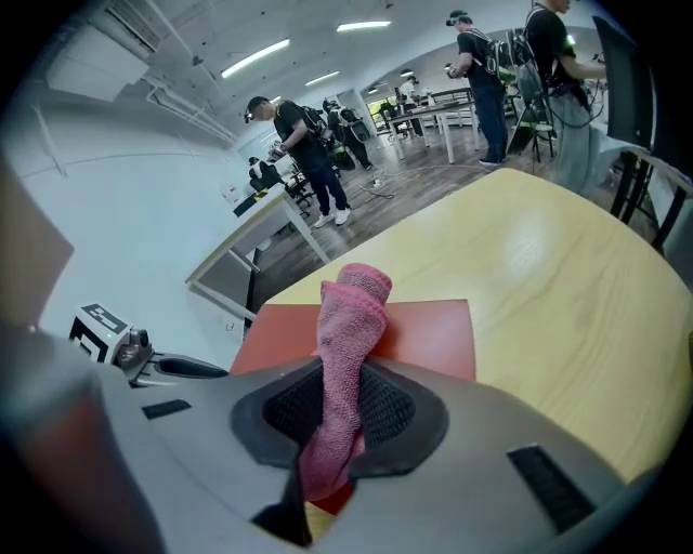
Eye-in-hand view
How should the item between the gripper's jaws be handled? It is soft, so keep a gentle but firm hold and lift it clear of the table before moving it.
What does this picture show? A gripper holds a rolled-up pink cloth at a light wooden table, while several people wearing backpacks and headgear stand at other tables in a large room.
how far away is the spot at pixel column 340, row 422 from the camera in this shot 81 millimetres
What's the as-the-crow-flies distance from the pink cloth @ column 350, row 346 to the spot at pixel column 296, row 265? 1757 millimetres
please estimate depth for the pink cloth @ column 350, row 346 90 millimetres
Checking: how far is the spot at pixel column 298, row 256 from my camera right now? 1862 millimetres
